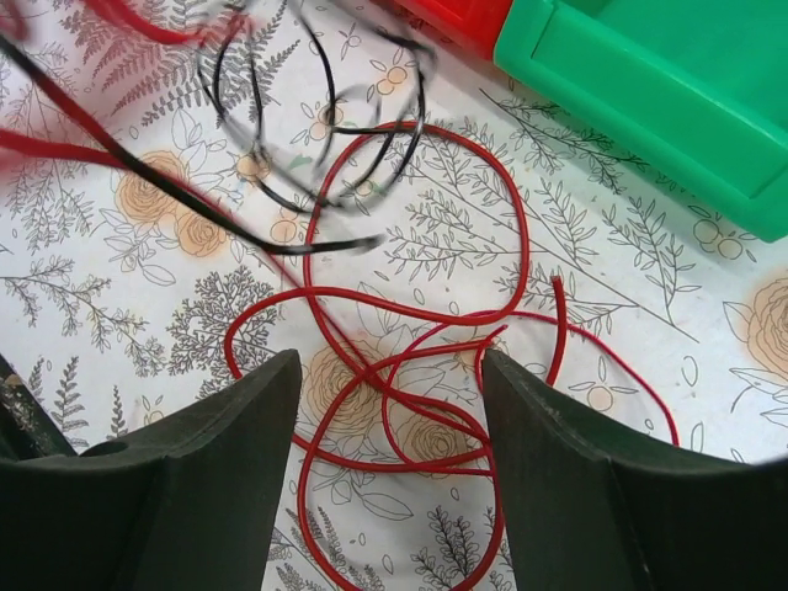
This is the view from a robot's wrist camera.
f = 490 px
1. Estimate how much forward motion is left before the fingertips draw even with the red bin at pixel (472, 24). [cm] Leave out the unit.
12.0
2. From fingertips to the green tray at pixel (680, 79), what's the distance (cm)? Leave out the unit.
13.0
